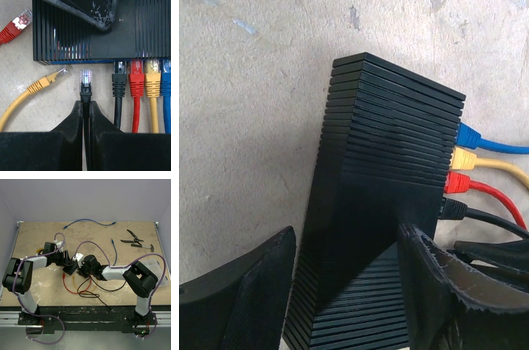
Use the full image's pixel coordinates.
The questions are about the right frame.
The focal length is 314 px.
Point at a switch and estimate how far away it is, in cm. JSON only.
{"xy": [382, 161], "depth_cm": 14.1}
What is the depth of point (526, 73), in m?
0.237
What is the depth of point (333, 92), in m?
0.146
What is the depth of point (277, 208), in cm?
14.6
